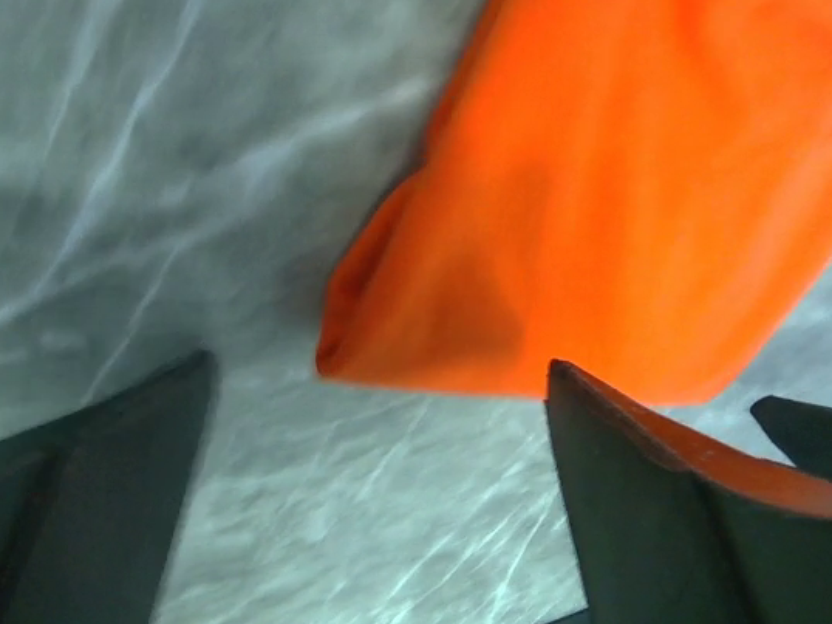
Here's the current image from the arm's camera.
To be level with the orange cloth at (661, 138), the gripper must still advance 0.055 m.
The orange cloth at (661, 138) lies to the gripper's right.
